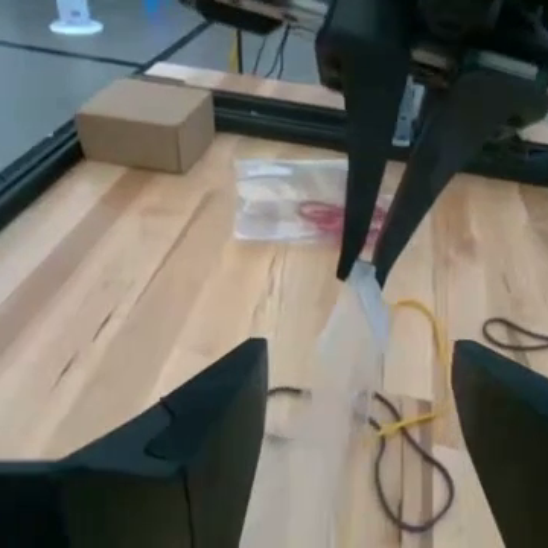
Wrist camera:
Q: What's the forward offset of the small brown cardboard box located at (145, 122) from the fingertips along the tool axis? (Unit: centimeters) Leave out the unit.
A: 39.7
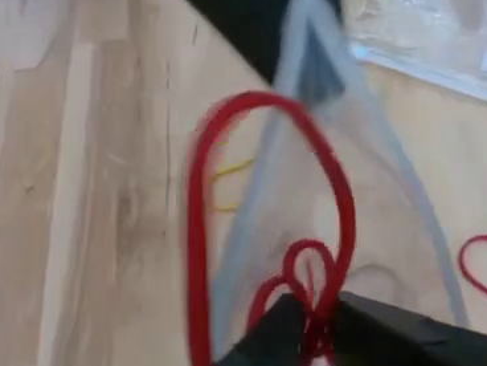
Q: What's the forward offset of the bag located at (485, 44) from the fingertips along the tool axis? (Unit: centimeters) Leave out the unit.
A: 26.3
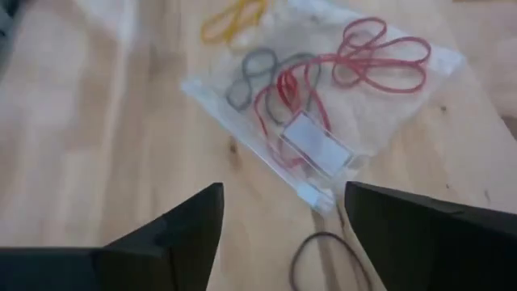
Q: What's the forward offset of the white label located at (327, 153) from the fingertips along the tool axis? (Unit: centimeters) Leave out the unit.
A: 7.8
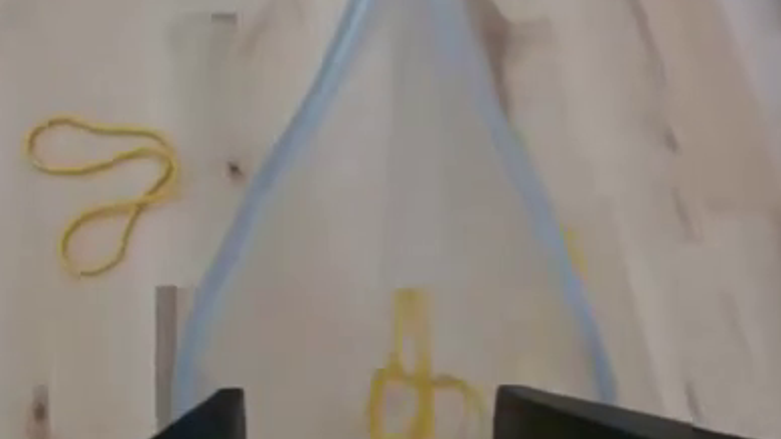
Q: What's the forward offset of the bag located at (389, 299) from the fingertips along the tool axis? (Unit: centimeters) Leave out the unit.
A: 18.2
